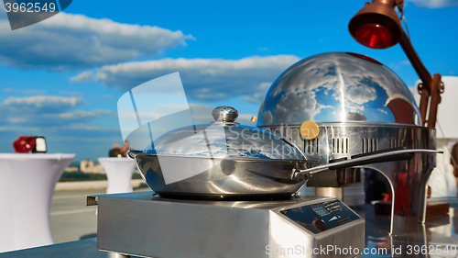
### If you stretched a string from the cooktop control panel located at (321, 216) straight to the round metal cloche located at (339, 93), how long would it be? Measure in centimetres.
68.5 cm or so.

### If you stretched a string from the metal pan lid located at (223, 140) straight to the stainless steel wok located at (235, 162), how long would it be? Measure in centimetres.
5.7 cm or so.

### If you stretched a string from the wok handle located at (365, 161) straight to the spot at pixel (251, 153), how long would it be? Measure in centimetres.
18.7 cm or so.

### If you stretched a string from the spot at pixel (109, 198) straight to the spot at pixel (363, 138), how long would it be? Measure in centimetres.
75.9 cm or so.

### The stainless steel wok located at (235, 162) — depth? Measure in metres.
0.899 m, roughly.

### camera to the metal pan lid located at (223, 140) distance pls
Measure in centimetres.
Approximately 93.9 cm.

